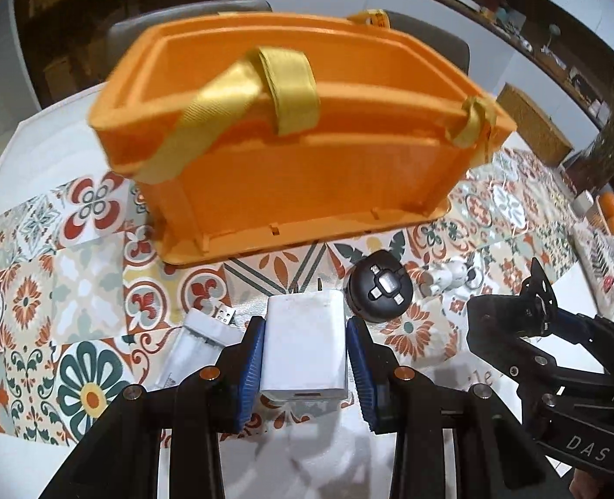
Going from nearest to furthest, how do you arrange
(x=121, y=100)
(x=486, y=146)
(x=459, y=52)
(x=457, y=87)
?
(x=121, y=100) → (x=486, y=146) → (x=457, y=87) → (x=459, y=52)

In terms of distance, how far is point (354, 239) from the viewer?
24.6cm

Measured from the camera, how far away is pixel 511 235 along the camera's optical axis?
0.30 m

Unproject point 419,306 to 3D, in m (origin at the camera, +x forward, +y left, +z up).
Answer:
(0.224, -0.102, -0.051)

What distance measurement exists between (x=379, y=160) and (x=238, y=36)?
185 millimetres

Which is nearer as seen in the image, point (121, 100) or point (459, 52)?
point (121, 100)

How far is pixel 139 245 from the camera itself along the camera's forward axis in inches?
8.11

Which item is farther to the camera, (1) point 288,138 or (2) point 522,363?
(1) point 288,138

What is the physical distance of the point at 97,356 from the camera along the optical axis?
0.506 ft

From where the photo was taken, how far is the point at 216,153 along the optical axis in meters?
0.12

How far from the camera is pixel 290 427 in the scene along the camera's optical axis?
162 mm

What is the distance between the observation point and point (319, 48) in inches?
8.85

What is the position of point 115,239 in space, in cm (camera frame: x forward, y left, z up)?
(20.4, 18.0, 1.0)

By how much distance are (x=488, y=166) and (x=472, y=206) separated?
142mm

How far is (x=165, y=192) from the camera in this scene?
0.460 ft

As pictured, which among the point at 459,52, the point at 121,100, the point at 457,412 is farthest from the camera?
the point at 459,52

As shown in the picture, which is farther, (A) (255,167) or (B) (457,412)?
(A) (255,167)

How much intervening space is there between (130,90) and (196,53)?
0.13 m

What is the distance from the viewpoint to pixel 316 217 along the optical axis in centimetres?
22.6

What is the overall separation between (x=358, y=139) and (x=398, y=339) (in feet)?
0.53

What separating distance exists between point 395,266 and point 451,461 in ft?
0.63

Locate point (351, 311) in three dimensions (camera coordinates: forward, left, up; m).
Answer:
(0.213, -0.036, -0.050)

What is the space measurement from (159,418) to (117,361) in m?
0.15
